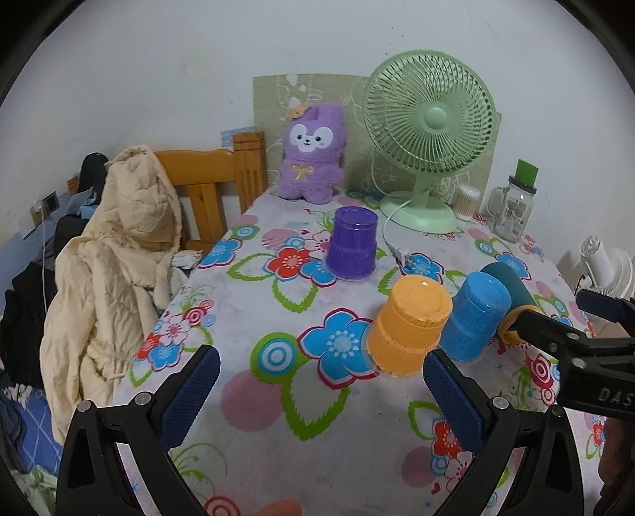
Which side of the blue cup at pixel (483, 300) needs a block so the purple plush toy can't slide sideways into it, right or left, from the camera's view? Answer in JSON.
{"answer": "left"}
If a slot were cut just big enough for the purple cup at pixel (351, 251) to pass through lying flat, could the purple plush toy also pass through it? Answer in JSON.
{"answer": "no"}
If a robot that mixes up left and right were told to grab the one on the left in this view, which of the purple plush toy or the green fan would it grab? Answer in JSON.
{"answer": "the green fan"}
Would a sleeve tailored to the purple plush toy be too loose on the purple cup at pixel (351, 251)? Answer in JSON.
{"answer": "yes"}
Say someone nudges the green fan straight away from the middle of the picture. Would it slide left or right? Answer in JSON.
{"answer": "right"}
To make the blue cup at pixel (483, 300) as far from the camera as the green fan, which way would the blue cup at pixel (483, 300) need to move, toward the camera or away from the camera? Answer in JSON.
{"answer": "away from the camera"}
